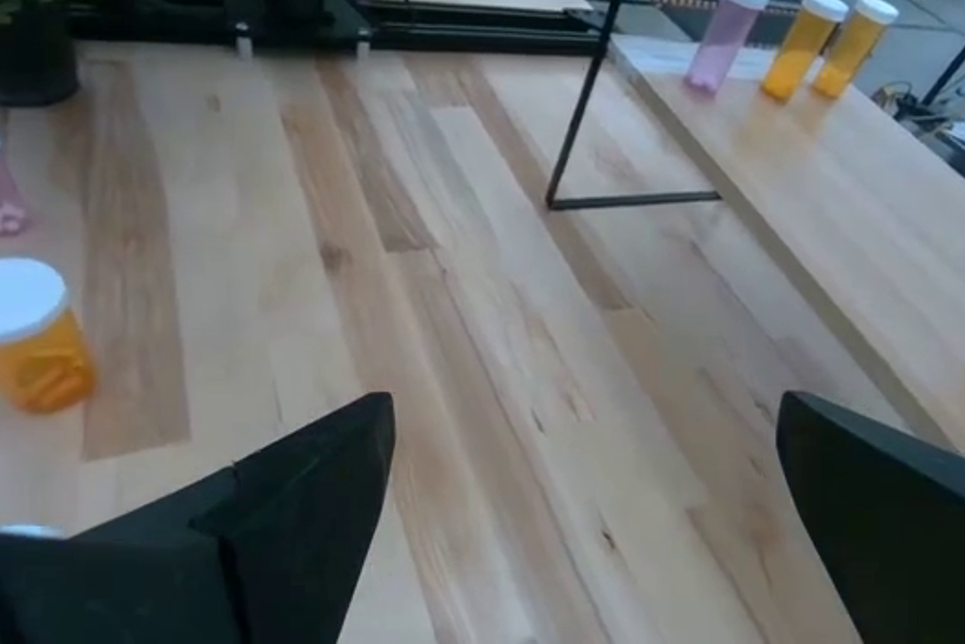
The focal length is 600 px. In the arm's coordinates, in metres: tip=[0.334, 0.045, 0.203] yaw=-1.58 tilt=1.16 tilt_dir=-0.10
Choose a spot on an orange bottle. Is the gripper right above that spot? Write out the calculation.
Orange bottle: at (4, 313)
Where the gripper would land: below the picture
Gap right in the picture ≈ -0.212 m
Gap up in the picture ≈ 0.112 m
Picture right, in the arm's axes = (cos(yaw), sin(yaw)) = (cos(-1.58), sin(-1.58)) = (-0.009, -1.000)
Picture up, in the arm's axes = (-sin(yaw), cos(yaw)) = (1.000, -0.009)
Move = gap right * picture right + gap up * picture up = -0.212 * (-0.009, -1.000) + 0.112 * (1.000, -0.009) = (0.114, 0.211) m
New position = tip + move = (0.334, 0.045) + (0.114, 0.211) = (0.448, 0.256) m
Distance to move = sqrt(0.114^2 + 0.211^2) = 0.240 m
Lined up (within 0.02 m)? 0.240 >= 0.02, so no
